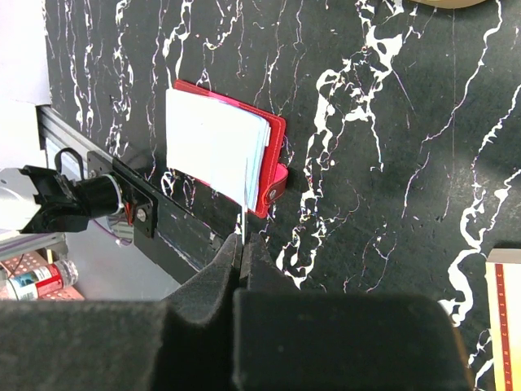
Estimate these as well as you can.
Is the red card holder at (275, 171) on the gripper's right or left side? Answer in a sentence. The red card holder at (275, 171) lies to the gripper's right.
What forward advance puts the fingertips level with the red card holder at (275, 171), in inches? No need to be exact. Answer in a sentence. Ignoring sideways offset, the red card holder at (275, 171) is ahead of the fingertips along the gripper's pointing direction by 6 inches.
